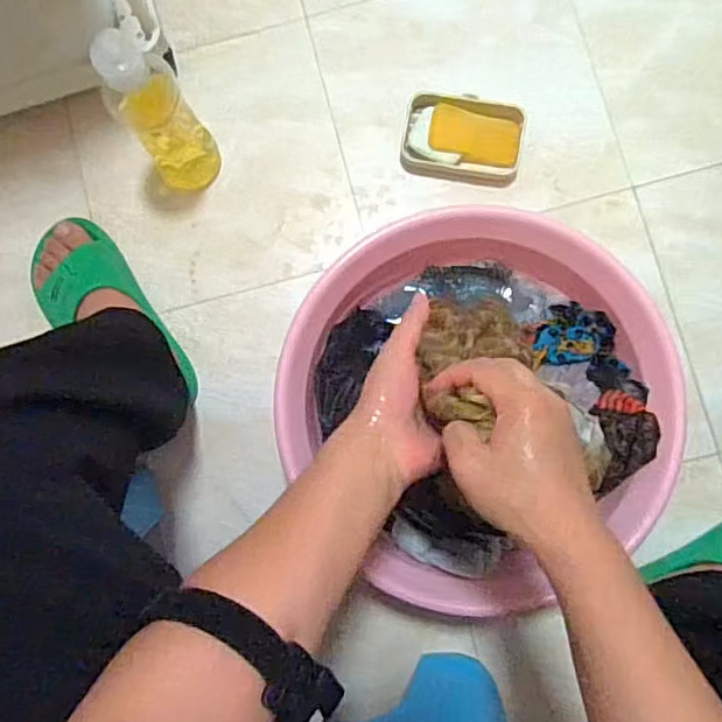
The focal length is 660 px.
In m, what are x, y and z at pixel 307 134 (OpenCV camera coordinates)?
(-0.062, -0.261, 0.754)

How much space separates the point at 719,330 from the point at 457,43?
0.43m

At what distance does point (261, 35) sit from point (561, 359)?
0.51 m

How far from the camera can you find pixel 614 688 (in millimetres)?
338

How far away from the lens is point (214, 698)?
1.035 ft

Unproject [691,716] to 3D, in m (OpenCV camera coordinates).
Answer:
(0.159, 0.171, 0.324)

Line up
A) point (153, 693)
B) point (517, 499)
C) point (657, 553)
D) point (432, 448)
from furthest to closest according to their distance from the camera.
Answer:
point (657, 553) → point (432, 448) → point (517, 499) → point (153, 693)

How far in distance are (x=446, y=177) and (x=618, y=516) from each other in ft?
1.31

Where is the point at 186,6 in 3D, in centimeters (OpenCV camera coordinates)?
(-20.9, -42.4, 77.6)

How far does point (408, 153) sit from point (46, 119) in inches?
16.64

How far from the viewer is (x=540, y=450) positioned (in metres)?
0.38

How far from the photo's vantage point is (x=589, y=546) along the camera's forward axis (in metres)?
0.36

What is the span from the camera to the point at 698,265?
729 mm

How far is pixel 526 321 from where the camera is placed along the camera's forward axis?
0.68 metres

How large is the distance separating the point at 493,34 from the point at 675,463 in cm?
50.1

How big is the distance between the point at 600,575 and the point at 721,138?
602mm

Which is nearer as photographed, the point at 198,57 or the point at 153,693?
the point at 153,693

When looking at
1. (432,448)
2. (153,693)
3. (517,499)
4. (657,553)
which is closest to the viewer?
(153,693)

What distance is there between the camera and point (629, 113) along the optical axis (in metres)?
0.75

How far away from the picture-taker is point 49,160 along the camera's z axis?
0.76 metres

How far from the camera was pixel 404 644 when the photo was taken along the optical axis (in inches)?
27.13

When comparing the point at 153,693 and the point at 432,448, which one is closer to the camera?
the point at 153,693
